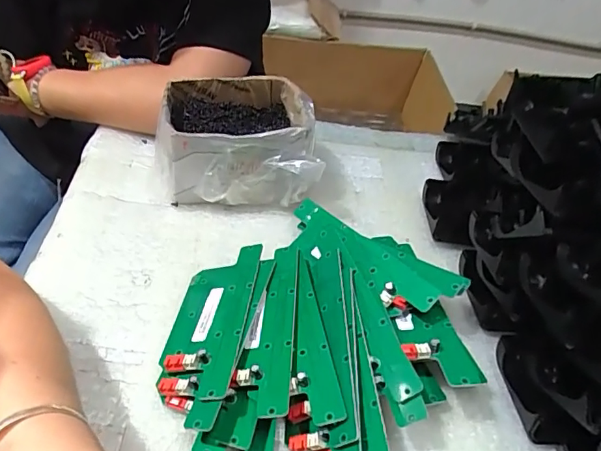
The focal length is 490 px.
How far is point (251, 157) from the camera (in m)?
0.409
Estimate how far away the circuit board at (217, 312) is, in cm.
33.6
